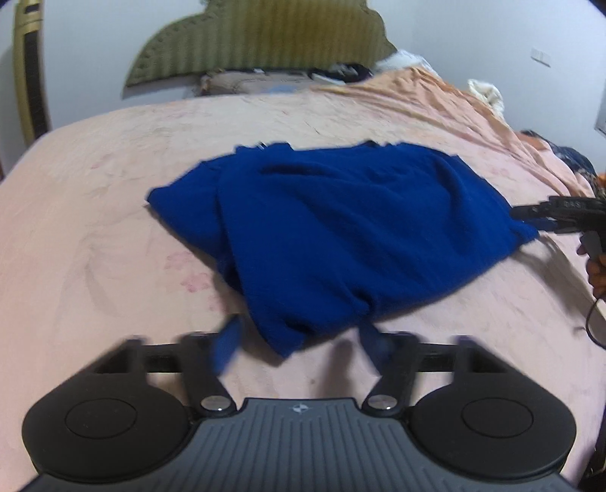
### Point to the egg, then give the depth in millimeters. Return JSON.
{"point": null, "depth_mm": null}

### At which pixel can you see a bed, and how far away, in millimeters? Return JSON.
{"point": [95, 212], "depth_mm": 231}

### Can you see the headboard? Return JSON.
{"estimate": true}

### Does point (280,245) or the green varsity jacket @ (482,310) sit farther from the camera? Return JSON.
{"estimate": null}

